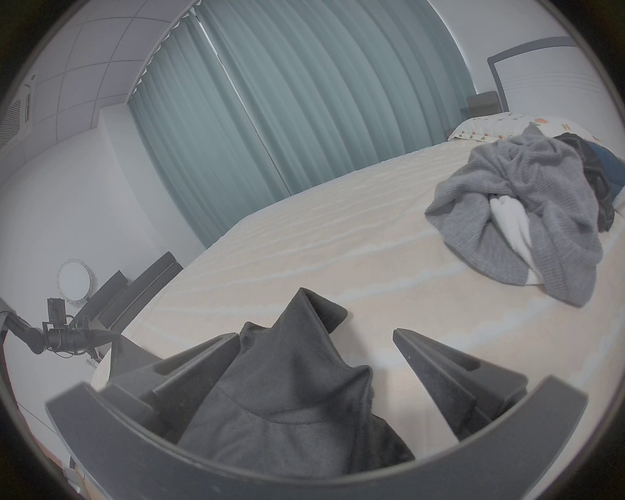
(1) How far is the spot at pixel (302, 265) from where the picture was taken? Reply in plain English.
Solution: 289 mm from the camera.
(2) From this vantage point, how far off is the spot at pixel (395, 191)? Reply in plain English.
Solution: About 384 mm from the camera.
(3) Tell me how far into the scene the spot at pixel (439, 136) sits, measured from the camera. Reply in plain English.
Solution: Maybe 904 mm.
